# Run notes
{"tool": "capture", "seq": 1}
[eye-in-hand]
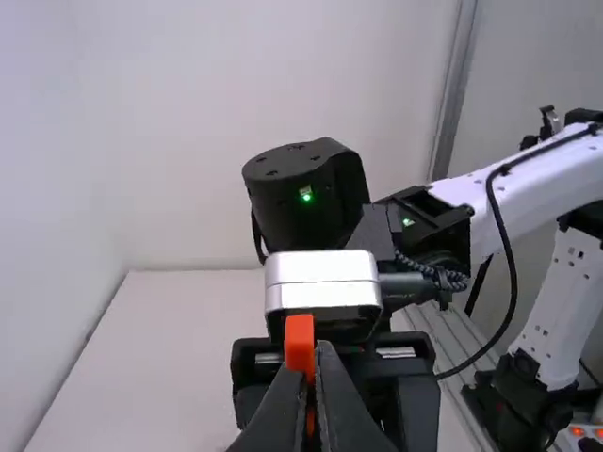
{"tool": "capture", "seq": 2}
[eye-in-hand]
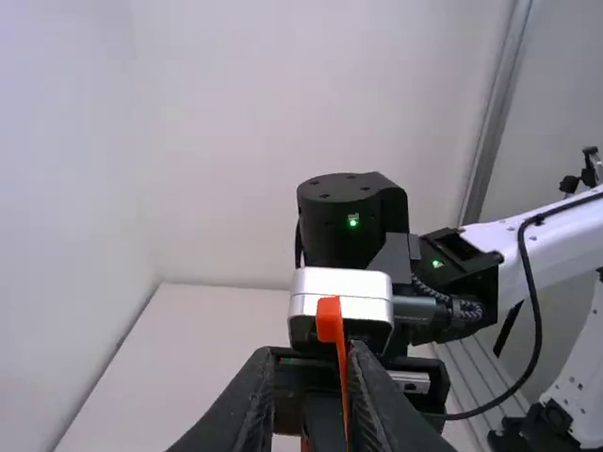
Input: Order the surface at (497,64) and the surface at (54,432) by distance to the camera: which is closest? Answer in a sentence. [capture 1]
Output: It looks like the surface at (54,432) is nearer.
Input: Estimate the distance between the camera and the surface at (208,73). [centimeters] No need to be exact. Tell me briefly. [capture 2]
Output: Roughly 79 centimetres.
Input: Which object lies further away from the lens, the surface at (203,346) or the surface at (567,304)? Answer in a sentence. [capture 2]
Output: I'd go with the surface at (567,304).
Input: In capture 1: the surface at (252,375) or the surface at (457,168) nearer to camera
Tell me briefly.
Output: the surface at (252,375)
